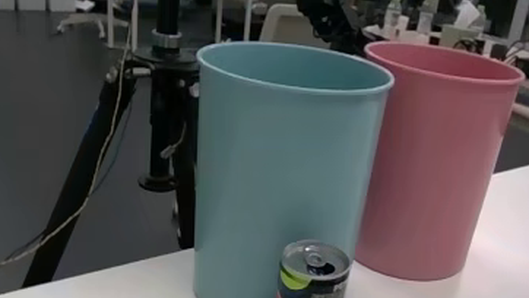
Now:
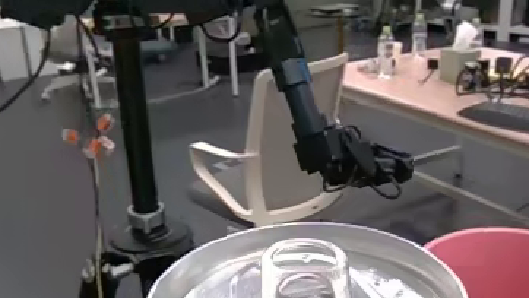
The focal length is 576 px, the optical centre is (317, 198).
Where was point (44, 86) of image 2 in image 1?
[60, 20]
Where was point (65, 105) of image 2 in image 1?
[77, 39]
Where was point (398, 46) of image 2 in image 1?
[404, 19]
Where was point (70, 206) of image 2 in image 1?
[72, 125]
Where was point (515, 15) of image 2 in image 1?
[525, 32]
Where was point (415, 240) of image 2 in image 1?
hidden
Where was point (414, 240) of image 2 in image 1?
hidden
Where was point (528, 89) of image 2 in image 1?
hidden
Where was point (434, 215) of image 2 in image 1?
hidden
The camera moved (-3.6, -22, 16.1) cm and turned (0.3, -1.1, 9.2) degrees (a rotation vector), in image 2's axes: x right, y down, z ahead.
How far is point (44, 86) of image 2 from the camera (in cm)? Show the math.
Same point in image 1: (60, 20)
Lens distortion: small
Without the rotation = (60, 20) rotated by (-0.3, 1.1, -9.2) degrees = (49, 67)
Shift in y = 67 - 86 = -19 px
Pixels from centre = 67 - 198 = -131 px
Depth = (focal length × move down - pixels from centre × move ahead) / shift = (576 × (-22) - (-131) × 16.1) / (-19) = (-12672 - (-2109.1)) / (-19) = -10562.9 / (-19) = 555.9 cm
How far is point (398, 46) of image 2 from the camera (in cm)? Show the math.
Same point in image 1: (404, 19)
Lens distortion: small
Without the rotation = (404, 19) rotated by (-0.3, 1.1, -9.2) degrees = (386, 9)
Shift in y = 9 - 46 = -37 px
Pixels from centre = 9 - 198 = -189 px
Depth = (focal length × move down - pixels from centre × move ahead) / shift = (576 × (-22) - (-189) × 16.1) / (-37) = (-12672 - (-3042.9)) / (-37) = -9629.1 / (-37) = 260.2 cm
